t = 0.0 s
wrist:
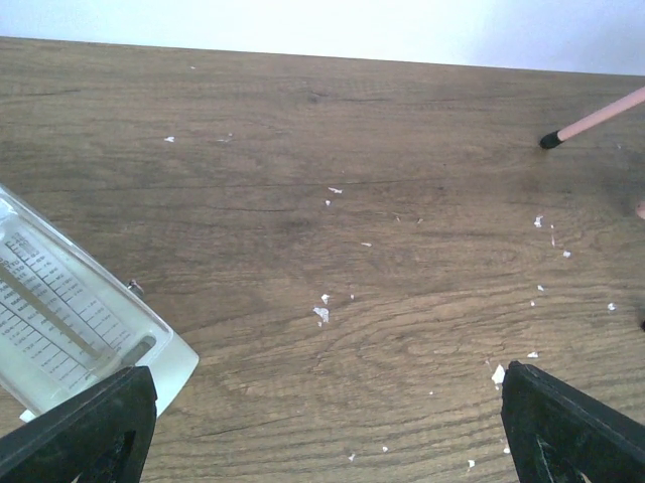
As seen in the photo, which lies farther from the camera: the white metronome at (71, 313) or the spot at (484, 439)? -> the spot at (484, 439)
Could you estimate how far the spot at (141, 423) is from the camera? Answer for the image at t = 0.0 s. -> 8.8 centimetres
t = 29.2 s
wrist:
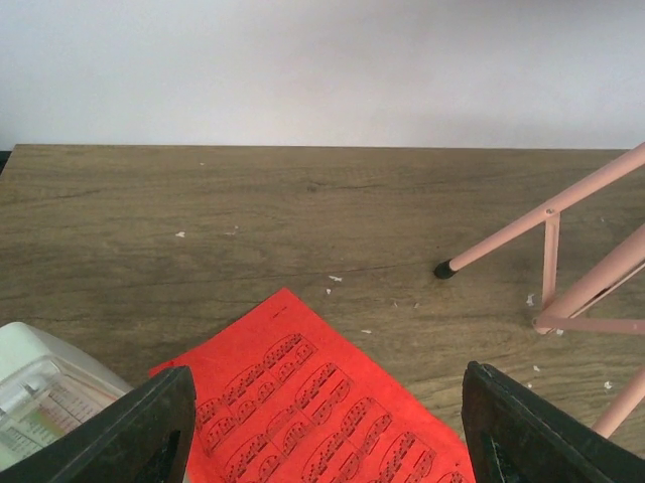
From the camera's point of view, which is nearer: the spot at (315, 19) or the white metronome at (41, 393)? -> the white metronome at (41, 393)
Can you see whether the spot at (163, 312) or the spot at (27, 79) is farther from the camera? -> the spot at (27, 79)
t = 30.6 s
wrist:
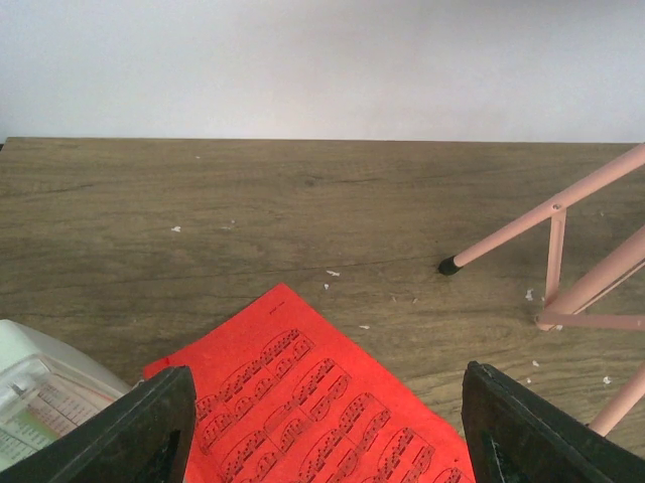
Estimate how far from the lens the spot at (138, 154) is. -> 51.3 centimetres
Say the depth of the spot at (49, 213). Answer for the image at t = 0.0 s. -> 35.1 centimetres
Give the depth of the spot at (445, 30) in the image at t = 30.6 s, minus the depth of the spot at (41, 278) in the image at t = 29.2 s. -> 9.5 centimetres
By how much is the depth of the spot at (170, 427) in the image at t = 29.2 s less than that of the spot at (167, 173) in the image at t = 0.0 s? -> 31.5 centimetres
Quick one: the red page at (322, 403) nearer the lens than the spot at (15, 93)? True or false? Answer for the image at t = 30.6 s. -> true
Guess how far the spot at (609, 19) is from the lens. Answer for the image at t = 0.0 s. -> 56.5 centimetres
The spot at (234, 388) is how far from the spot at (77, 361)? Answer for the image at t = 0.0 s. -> 12.4 centimetres
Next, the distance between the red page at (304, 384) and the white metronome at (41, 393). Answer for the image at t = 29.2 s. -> 23.7 centimetres
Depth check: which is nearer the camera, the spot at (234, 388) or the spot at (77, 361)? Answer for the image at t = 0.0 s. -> the spot at (77, 361)
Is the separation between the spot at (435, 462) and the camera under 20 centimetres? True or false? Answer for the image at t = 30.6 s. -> false
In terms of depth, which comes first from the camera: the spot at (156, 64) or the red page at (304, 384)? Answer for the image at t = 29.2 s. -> the red page at (304, 384)
